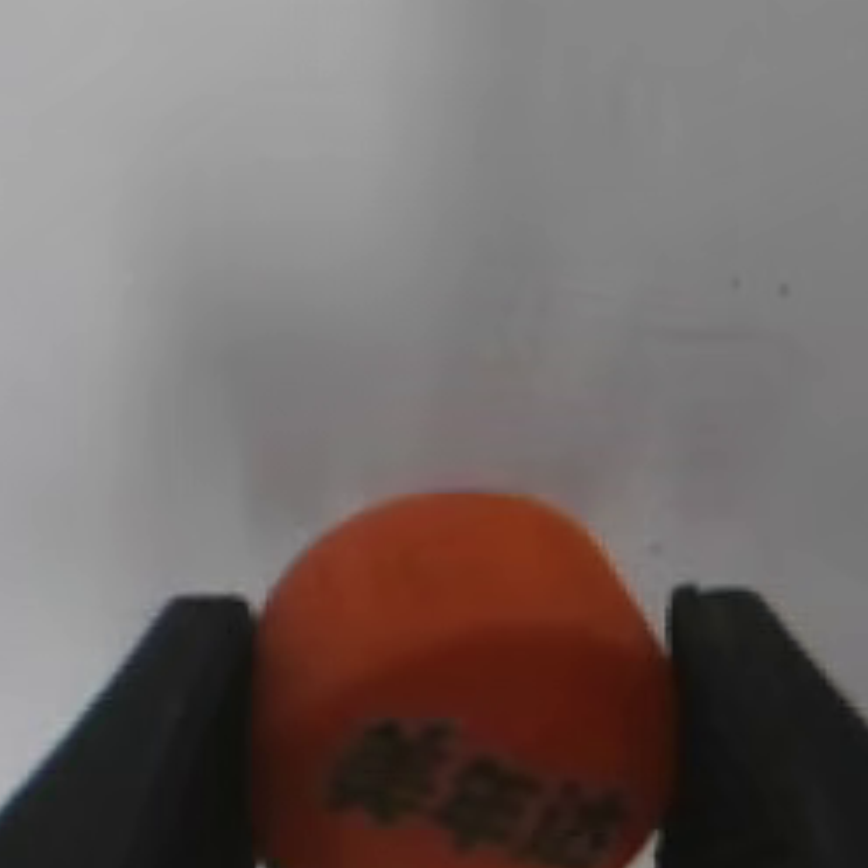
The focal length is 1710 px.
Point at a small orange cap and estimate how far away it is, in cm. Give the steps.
Position in the image: (463, 722)
Opposite edges: (253, 724), (673, 724)
Apparent size = 673 - 253 = 420 px
Actual size: about 2.6 cm
Depth = focal length * actual size / apparent size = 1710 * 2.6 / 420 = 10.6 cm
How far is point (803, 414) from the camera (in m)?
0.136
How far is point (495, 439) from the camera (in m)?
0.138
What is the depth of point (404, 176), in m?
0.135
